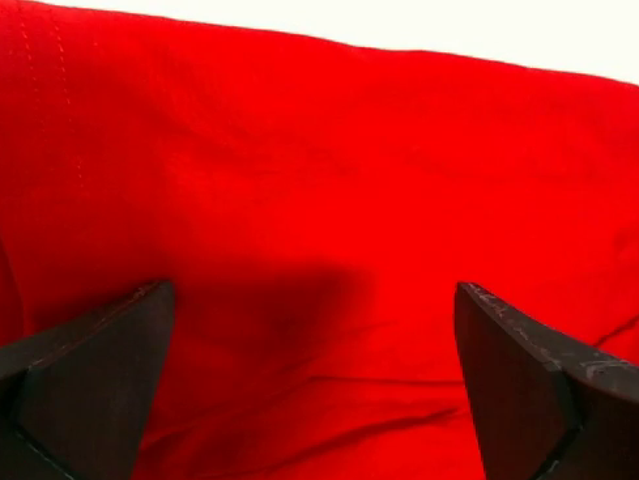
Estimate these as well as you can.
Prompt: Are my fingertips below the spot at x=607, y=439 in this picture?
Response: No.

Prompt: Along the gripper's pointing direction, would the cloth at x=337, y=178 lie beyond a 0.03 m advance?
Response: Yes.

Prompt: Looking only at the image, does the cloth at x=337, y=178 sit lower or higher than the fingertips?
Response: Higher.

